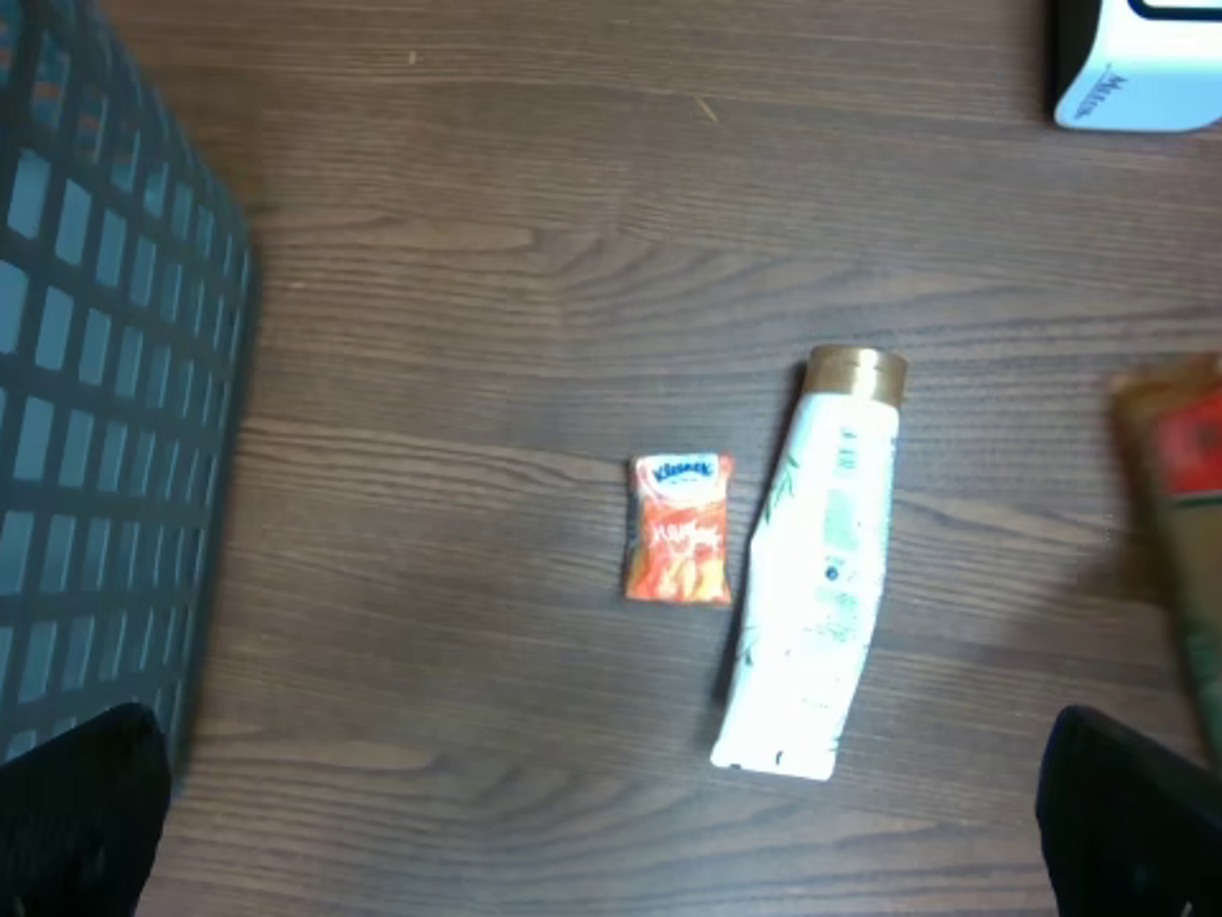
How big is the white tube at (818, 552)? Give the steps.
Actual size ≈ 20.7 cm
Endpoints: (778, 774), (855, 350)
Apparent size = √((855 − 778)² + (774 − 350)²) = 431 px
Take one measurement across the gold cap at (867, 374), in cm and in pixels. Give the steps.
Actual size ≈ 4.5 cm
Endpoints: (808, 366), (902, 380)
Apparent size = √((902 − 808)² + (380 − 366)²) = 95 px
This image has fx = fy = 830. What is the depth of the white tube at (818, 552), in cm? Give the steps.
Distance = focal length × actual size ÷ apparent size = 830 × 20.7 ÷ 431 = 39.9 cm
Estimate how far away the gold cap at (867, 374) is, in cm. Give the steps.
Distance = focal length × actual size ÷ apparent size = 830 × 4.5 ÷ 95 = 39.3 cm
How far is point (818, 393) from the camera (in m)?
0.412
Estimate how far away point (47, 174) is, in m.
0.253
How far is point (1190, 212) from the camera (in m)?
0.446
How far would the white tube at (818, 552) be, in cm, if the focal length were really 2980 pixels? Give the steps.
Distance = focal length × actual size ÷ apparent size = 2980 × 20.7 ÷ 431 = 143.1 cm
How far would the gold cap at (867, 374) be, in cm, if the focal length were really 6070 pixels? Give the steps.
Distance = focal length × actual size ÷ apparent size = 6070 × 4.5 ÷ 95 = 287.5 cm
